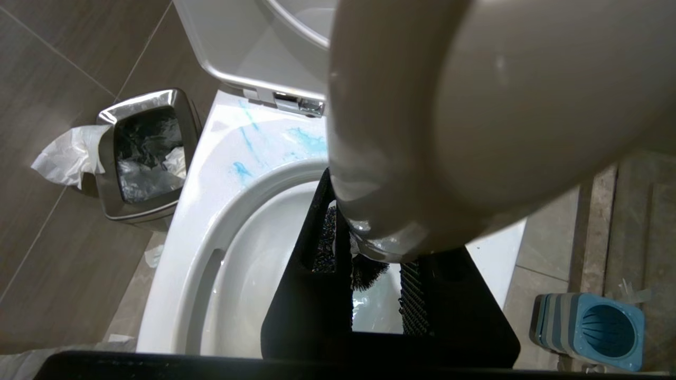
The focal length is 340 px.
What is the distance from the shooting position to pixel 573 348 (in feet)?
1.779

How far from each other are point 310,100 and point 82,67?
0.428m

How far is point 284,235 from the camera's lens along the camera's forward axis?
1.655ft

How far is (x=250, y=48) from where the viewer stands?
0.345 meters

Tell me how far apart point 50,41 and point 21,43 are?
39mm

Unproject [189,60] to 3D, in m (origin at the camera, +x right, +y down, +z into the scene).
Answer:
(-0.346, -0.290, 0.779)

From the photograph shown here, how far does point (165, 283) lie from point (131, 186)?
0.903 ft

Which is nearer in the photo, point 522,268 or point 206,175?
point 206,175

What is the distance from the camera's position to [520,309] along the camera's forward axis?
71.6 cm

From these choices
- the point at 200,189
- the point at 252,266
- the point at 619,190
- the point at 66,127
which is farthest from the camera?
the point at 619,190

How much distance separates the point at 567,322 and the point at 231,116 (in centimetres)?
62.8

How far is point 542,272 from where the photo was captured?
2.411 feet

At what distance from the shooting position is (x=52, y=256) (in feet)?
1.951

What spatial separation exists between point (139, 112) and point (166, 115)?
4.2 centimetres

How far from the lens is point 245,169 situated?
1.334 ft

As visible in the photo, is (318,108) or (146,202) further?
(146,202)

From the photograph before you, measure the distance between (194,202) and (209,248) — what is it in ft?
0.185

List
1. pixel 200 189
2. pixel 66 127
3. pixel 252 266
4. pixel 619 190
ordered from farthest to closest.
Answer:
pixel 619 190
pixel 66 127
pixel 252 266
pixel 200 189

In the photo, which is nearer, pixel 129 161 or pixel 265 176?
pixel 265 176

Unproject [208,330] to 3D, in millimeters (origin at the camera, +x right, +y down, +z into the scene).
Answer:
(-160, 173, 412)

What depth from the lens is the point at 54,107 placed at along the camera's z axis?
52.7 cm

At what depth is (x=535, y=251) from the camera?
0.752m

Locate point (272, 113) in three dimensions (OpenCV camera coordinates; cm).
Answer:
(-8.4, -9.3, 42.6)
